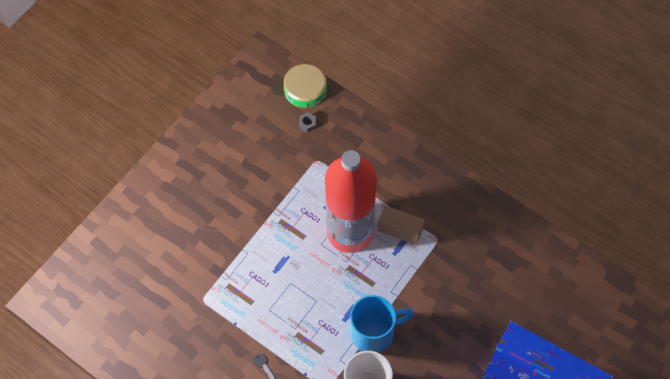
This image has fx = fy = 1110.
I'd like the distance from the camera to the box at (x=400, y=225). (in m) Tell me briefly.
2.04 m from the camera.
What is the direct line distance between the mug at (x=374, y=323) and the box at (x=400, y=225) (m)? Answer in a sentence.
They're about 0.19 m apart.
Relative to the camera, is the bottle at (x=350, y=202) nearer than the nut at (x=307, y=127)? Reply YES or NO.
YES
